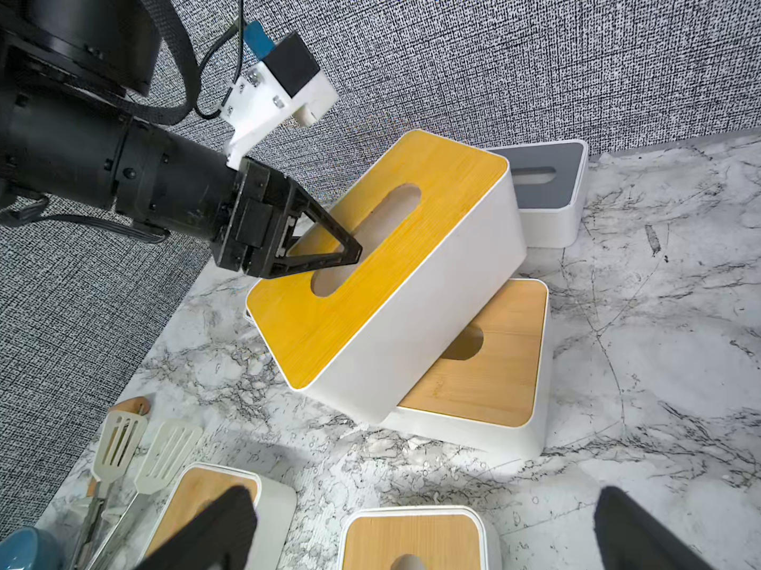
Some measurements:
### What's the lateral misalignment of the bamboo-lidded box at pixel <486, 363> relative to the jaws?
4.8 cm right, roughly.

### Which way should the end effector shift to line up with the yellow-orange lid at pixel <387, 264>, left or right?
My answer: left.

### How far ahead of the fingertips, along the gripper's axis, is the bamboo-lidded box at pixel <486, 363>?
Looks like 18.5 cm.

### Is the yellow-orange lid at pixel <387, 264> beyond where the jaws end up after a 29 cm advance along their pointing direction? (Y/N)
N

